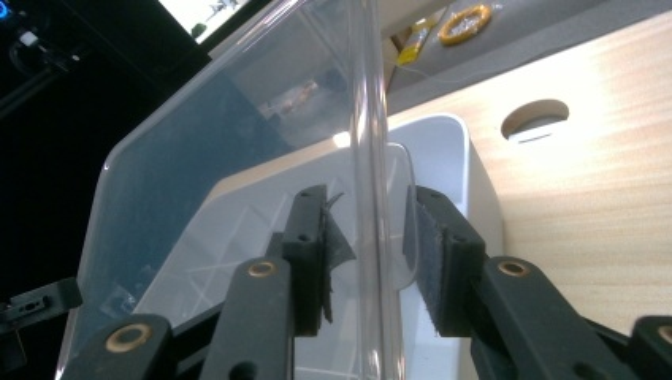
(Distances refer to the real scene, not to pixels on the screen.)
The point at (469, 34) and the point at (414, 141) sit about 1.754 m from each other.
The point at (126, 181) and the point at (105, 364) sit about 0.276 m from each other.
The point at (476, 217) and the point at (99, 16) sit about 1.485 m from each other.
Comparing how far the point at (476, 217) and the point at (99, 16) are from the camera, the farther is the point at (99, 16).
